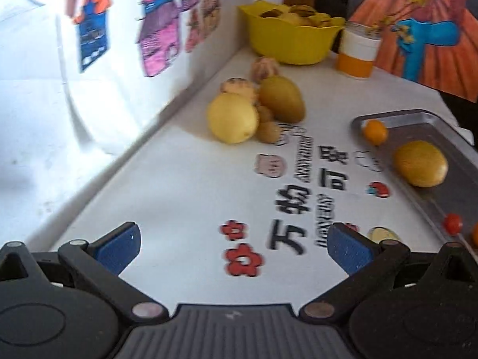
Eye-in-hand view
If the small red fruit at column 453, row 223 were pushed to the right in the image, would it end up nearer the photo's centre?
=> no
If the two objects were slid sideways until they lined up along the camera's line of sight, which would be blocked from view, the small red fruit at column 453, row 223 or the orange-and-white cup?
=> the orange-and-white cup
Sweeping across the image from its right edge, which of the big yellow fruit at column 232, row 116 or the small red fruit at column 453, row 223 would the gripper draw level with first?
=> the small red fruit
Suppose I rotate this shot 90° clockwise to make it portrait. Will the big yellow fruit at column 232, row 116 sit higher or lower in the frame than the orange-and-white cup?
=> higher
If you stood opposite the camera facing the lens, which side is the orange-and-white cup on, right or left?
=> left
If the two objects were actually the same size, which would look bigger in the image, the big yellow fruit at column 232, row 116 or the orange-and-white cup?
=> the big yellow fruit
